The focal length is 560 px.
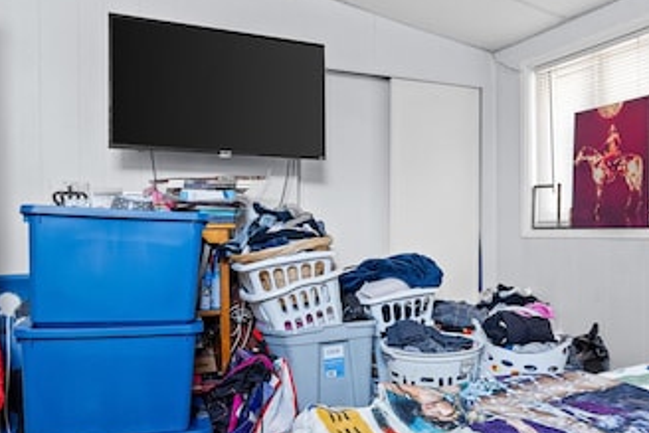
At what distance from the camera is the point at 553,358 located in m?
2.20

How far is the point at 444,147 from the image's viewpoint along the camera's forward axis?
10.8 ft

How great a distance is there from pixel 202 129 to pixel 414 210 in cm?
127

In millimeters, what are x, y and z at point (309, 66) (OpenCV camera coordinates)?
(-63, -740, 2822)

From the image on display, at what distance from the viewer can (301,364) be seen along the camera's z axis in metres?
2.24

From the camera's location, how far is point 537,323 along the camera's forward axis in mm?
2277

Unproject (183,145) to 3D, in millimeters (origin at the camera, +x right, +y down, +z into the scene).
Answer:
(-624, -314, 2581)

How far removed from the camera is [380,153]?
321 cm

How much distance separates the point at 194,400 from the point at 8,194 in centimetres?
122

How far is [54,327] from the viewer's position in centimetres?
187

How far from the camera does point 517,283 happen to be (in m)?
3.17

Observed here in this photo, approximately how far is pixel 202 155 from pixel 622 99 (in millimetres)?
2057

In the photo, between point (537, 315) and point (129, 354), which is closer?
point (129, 354)

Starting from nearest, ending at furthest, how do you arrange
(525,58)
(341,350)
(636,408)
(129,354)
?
(636,408) → (129,354) → (341,350) → (525,58)

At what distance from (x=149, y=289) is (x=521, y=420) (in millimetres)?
1282

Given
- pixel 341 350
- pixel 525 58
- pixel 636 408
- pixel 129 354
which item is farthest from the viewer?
pixel 525 58

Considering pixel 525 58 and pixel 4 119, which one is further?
pixel 525 58

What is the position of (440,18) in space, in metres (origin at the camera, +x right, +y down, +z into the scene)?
(0.64, -1.08, 3.08)

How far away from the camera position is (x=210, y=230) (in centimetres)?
231

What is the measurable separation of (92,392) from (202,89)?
140 centimetres

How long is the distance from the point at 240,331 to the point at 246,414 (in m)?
0.39

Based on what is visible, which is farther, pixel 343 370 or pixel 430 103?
pixel 430 103

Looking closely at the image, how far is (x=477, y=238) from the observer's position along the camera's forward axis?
3362 mm
